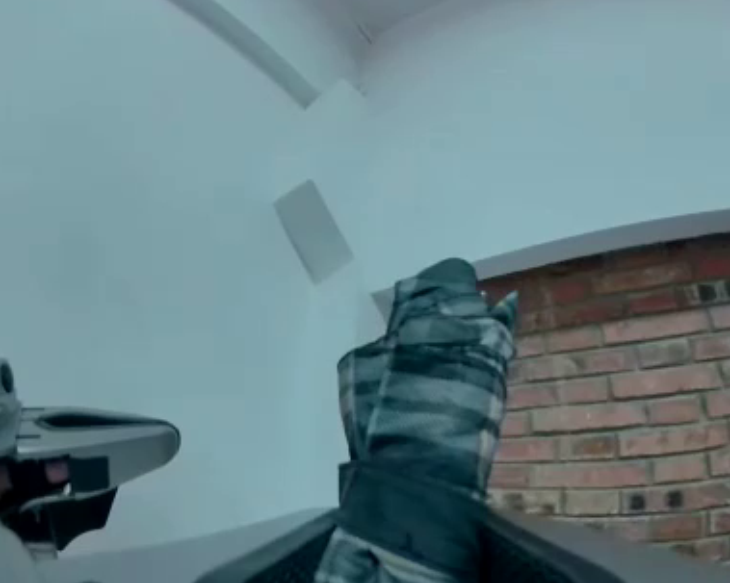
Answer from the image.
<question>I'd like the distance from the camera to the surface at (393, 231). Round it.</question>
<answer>76 centimetres</answer>
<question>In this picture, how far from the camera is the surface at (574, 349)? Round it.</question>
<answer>52 centimetres</answer>
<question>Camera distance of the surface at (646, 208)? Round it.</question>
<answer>41 centimetres</answer>
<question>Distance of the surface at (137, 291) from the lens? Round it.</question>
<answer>47 centimetres</answer>
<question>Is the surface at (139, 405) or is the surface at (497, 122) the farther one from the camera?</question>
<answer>the surface at (497, 122)</answer>
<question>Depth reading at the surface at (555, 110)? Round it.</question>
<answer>61 centimetres</answer>
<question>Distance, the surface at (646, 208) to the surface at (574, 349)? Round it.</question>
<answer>32 centimetres</answer>
